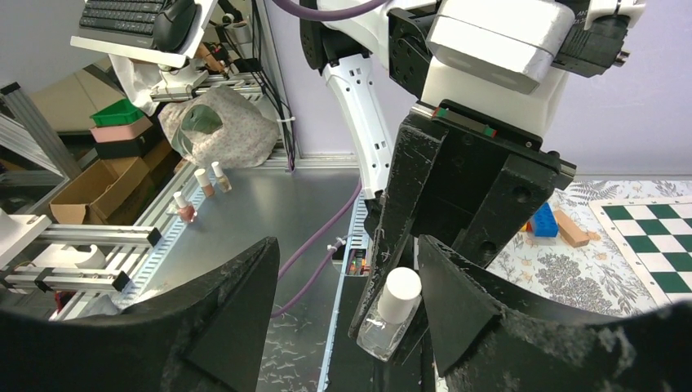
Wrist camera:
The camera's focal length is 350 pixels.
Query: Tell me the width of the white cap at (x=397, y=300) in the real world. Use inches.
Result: 0.6 inches wide.
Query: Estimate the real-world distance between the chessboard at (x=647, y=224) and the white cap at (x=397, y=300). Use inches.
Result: I get 25.7 inches.
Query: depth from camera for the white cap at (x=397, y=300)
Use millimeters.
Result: Somewhere near 151 millimeters.
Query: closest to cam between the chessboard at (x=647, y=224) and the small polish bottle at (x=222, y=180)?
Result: The chessboard is closer to the camera.
